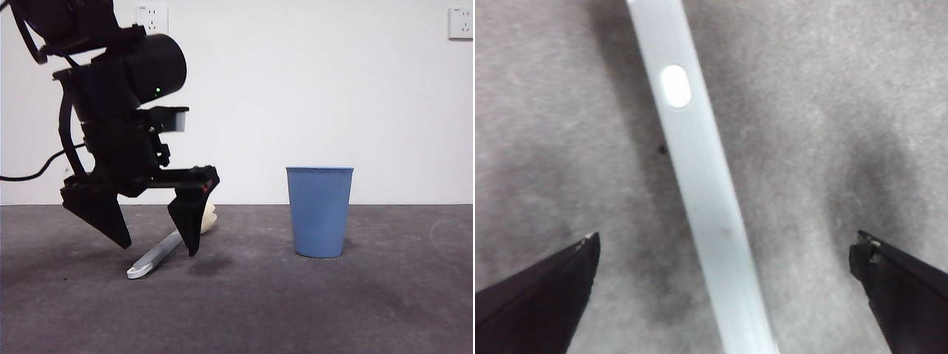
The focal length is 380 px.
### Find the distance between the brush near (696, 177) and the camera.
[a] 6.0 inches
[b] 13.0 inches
[a] 6.0 inches

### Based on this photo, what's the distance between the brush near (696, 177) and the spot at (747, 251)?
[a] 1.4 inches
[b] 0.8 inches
[a] 1.4 inches

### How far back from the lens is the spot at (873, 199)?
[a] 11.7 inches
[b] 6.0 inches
[b] 6.0 inches

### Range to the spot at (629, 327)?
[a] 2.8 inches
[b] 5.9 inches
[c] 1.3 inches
[b] 5.9 inches

